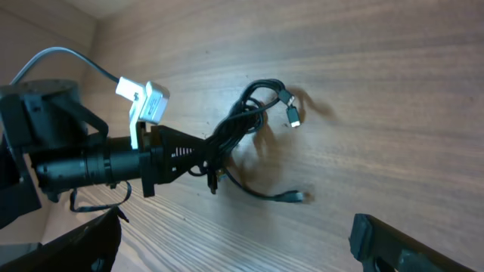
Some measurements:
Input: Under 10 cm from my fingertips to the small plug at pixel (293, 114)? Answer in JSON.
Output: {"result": false}
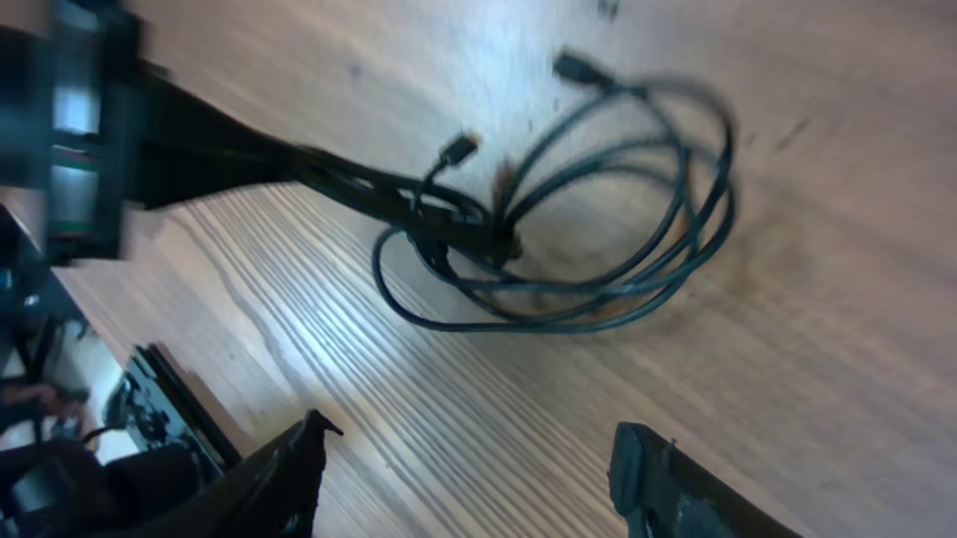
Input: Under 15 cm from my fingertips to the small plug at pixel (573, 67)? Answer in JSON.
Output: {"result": false}
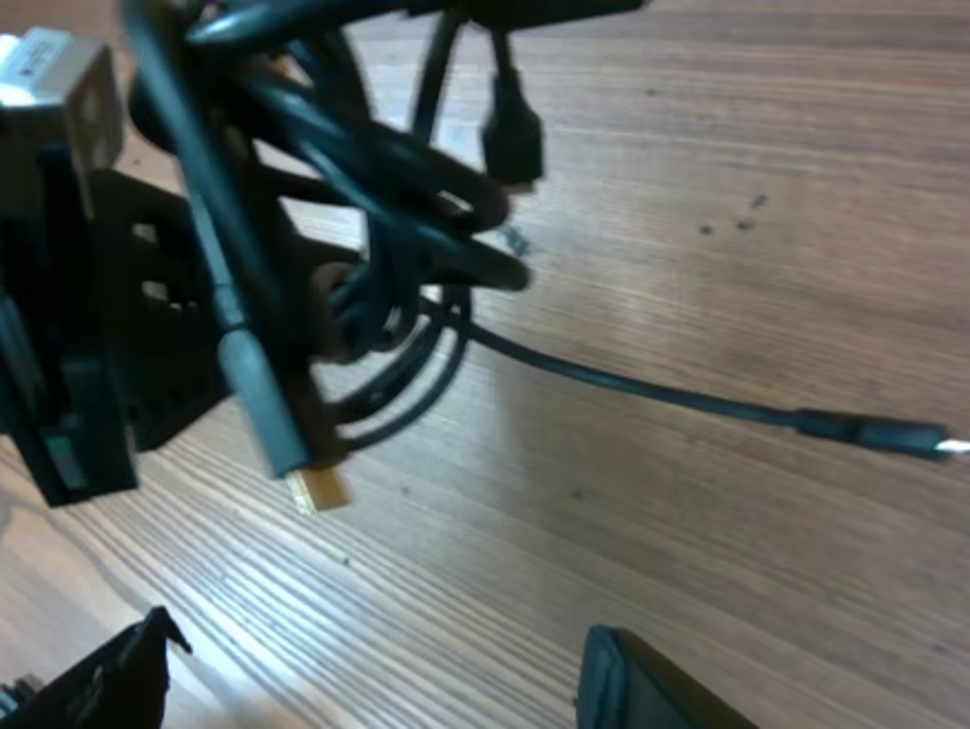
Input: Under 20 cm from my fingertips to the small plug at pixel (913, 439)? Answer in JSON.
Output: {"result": false}
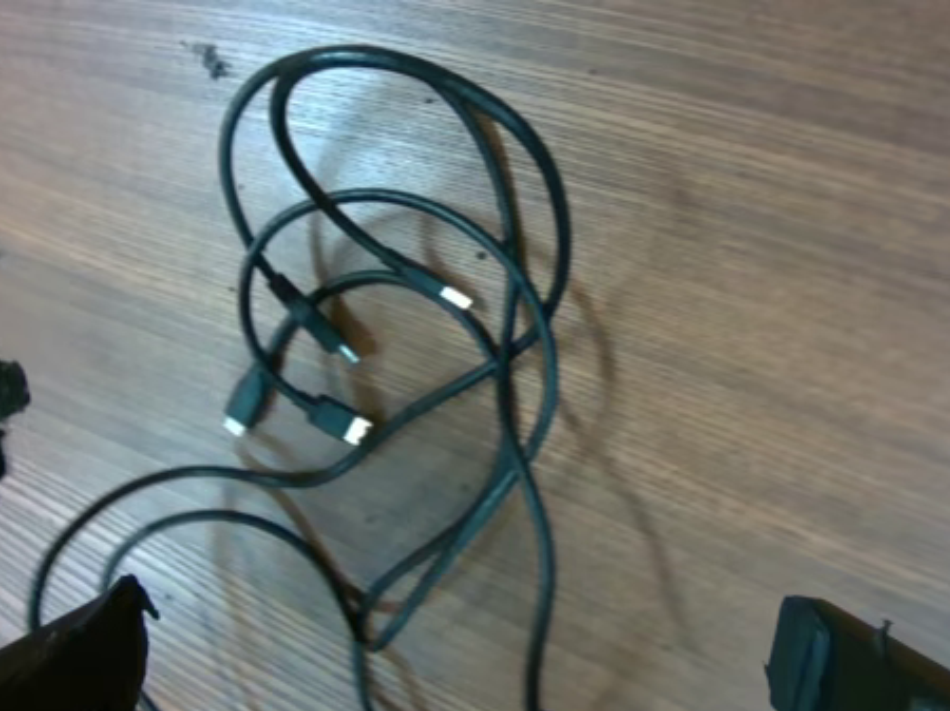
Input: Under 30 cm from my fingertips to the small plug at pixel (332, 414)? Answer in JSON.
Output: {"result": true}
